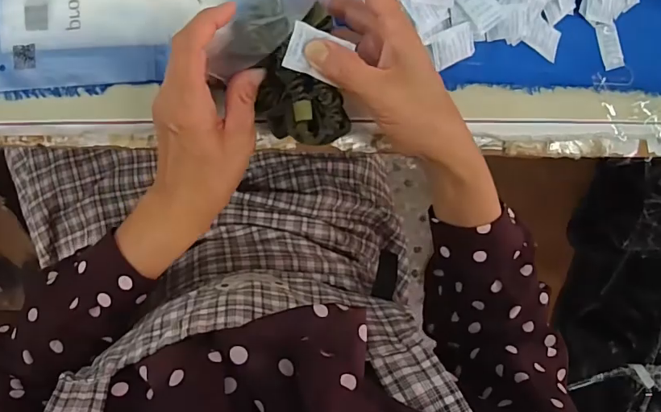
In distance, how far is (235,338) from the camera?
0.889 feet

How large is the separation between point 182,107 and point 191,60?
1.17 inches

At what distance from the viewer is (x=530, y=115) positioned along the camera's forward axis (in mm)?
441

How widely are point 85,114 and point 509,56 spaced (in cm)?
37.9

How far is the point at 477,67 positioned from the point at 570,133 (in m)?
0.132

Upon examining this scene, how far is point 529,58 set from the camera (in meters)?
0.435

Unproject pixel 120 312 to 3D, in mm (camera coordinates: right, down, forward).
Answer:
(-149, 82, 334)

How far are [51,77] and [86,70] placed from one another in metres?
0.030

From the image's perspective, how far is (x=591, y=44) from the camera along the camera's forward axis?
45.5cm

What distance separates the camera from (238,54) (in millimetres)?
321

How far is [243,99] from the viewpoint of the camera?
13.04 inches

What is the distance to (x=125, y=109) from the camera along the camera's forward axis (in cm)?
35.7

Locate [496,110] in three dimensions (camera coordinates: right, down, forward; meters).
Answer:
(0.154, -0.081, 0.427)

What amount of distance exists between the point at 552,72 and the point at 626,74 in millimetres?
110

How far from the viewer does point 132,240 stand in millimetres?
334

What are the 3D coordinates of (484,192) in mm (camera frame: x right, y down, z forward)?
(113, -7, 349)

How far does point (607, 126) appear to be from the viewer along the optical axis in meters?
0.473
